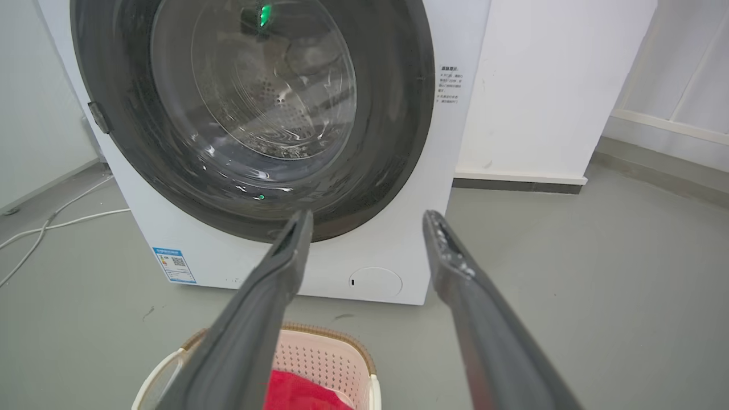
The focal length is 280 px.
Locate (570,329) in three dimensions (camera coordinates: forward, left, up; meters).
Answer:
(0.627, -0.480, -0.296)

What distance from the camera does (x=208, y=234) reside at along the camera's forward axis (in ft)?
1.908

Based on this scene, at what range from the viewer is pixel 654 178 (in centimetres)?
121.8

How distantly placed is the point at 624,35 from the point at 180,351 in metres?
1.366

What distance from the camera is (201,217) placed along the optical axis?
0.504m

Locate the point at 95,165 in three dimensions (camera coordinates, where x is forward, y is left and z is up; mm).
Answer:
(1219, 1203, 160)

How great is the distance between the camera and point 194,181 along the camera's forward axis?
0.482m

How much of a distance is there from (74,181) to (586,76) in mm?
1986

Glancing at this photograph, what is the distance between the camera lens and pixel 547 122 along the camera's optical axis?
3.216 feet

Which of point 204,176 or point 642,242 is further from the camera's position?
point 642,242

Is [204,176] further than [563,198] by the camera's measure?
No

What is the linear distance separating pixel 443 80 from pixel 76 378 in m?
0.870

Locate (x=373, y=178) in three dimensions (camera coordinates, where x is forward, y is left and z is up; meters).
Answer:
(0.413, -0.017, 0.034)

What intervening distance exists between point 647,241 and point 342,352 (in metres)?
1.065

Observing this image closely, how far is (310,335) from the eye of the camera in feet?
1.507

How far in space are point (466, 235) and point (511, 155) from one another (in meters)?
0.398

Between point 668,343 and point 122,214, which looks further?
point 122,214

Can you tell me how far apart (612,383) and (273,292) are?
2.498 ft

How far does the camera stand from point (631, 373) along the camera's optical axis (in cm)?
53.7

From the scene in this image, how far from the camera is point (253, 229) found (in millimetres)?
505

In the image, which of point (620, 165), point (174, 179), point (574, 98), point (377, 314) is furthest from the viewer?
point (620, 165)

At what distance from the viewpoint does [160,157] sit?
1.504 ft

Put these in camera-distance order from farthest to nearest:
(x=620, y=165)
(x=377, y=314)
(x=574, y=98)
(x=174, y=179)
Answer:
(x=620, y=165), (x=574, y=98), (x=377, y=314), (x=174, y=179)
